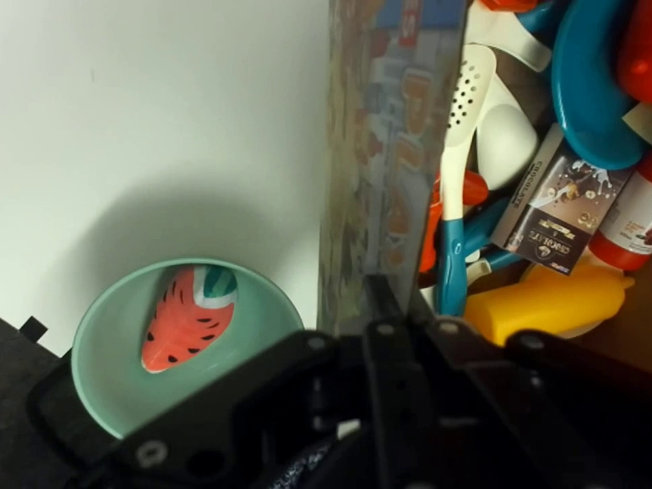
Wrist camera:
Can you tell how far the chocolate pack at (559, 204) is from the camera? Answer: The chocolate pack at (559, 204) has a depth from the camera of 29cm.
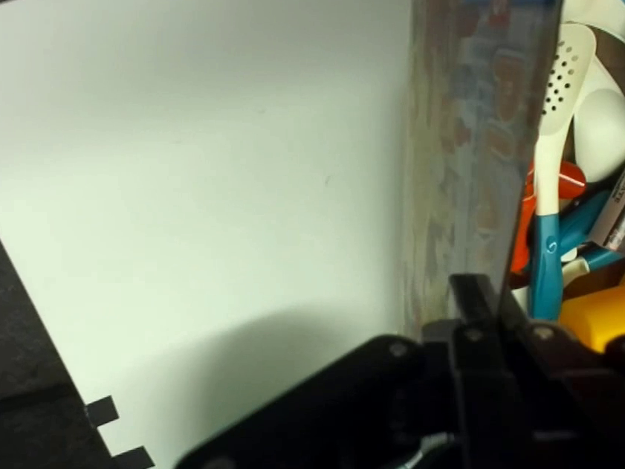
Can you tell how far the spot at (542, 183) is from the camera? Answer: The spot at (542, 183) has a depth from the camera of 27cm.
